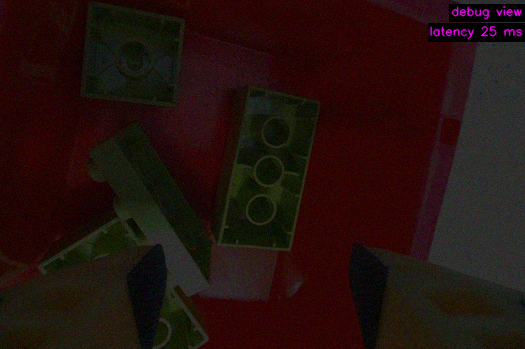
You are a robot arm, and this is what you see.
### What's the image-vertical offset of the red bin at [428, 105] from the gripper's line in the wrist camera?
That's 37 mm up, gripper frame.

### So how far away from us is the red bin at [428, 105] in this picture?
It's roughly 98 mm from the lens.

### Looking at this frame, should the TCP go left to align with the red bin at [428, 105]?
no

